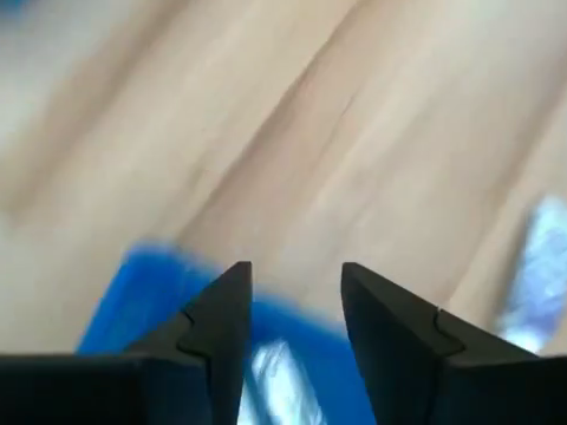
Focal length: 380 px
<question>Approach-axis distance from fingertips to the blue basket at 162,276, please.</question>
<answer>Roughly 65 millimeters</answer>
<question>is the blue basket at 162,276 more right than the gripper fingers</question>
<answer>No</answer>
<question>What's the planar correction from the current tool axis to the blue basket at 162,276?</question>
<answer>Left 59 millimeters, down 34 millimeters</answer>
